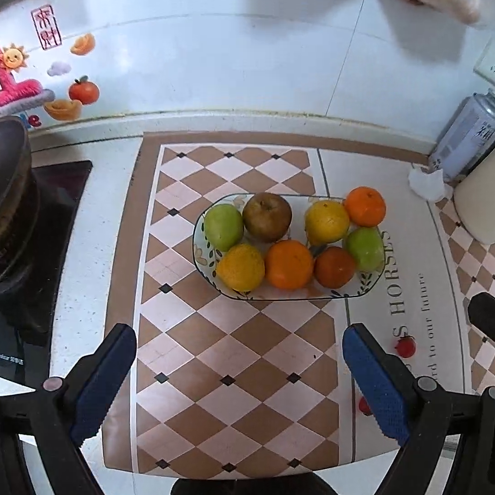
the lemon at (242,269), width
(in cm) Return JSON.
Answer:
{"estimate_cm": 5.4}
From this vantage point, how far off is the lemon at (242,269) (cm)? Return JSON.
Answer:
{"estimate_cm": 32.3}
